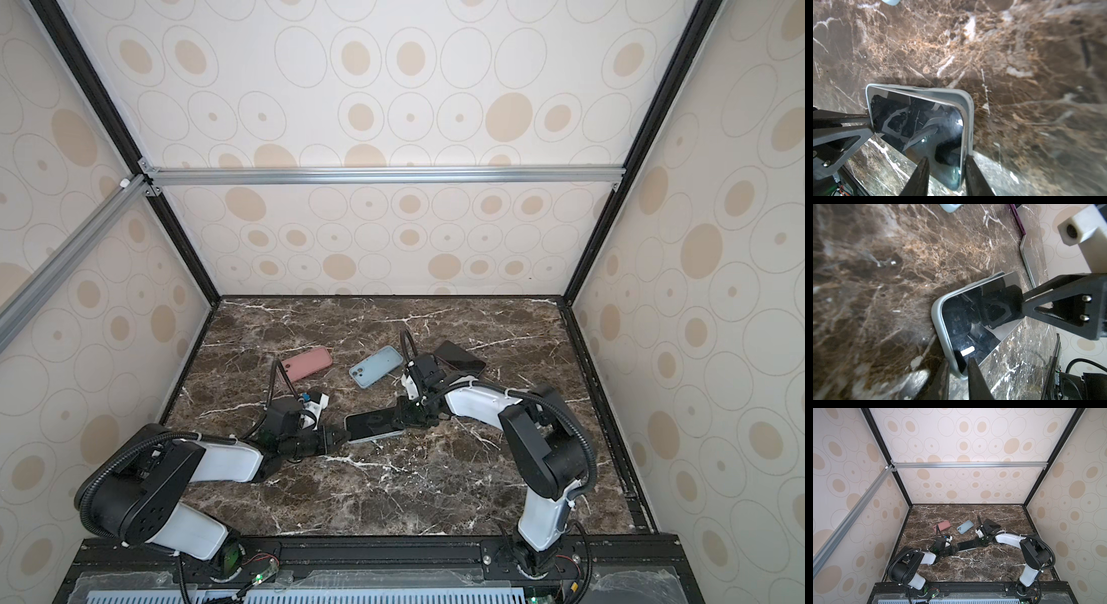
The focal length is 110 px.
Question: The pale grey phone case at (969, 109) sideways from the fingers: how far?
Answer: Right by 1.9 cm.

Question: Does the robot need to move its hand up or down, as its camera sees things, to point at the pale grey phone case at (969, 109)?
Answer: Up.

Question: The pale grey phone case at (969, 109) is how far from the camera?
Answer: 9.0 cm.

